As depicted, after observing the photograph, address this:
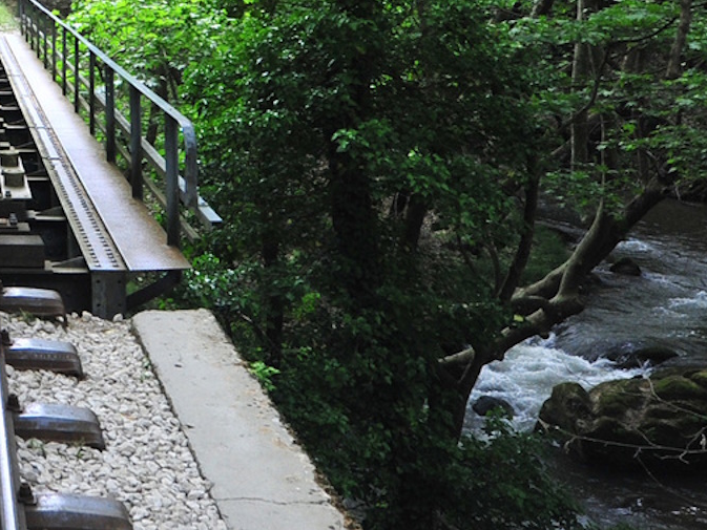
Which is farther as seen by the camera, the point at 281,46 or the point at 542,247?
the point at 542,247

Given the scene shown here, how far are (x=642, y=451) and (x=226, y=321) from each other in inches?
324

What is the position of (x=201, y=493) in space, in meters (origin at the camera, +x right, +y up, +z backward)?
(-0.66, -0.99, -4.63)

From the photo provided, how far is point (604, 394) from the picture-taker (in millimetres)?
15461

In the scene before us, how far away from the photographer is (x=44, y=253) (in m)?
7.37

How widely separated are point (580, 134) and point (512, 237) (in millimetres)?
2686

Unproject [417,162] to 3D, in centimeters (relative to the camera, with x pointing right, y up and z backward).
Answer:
(51, 82, -881)

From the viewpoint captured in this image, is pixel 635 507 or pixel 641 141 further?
pixel 635 507

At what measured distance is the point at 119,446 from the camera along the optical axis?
501cm

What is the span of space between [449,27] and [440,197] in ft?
5.01

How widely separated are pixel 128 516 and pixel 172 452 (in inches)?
29.1

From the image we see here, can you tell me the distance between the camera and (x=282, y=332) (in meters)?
9.83

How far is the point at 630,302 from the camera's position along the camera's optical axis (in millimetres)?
20280

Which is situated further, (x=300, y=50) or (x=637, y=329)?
(x=637, y=329)

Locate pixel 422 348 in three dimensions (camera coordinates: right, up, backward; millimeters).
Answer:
(600, -733, -9498)

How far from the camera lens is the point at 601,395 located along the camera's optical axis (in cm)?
1549

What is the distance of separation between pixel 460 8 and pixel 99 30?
7.17 m

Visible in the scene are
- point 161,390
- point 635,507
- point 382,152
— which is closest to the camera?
point 161,390

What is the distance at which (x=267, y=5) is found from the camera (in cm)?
1042

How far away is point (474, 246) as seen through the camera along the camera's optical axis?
11624 mm

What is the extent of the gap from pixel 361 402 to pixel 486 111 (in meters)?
2.85

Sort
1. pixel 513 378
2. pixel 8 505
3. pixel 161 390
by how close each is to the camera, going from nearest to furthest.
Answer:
pixel 8 505 → pixel 161 390 → pixel 513 378

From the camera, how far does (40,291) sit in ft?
22.1
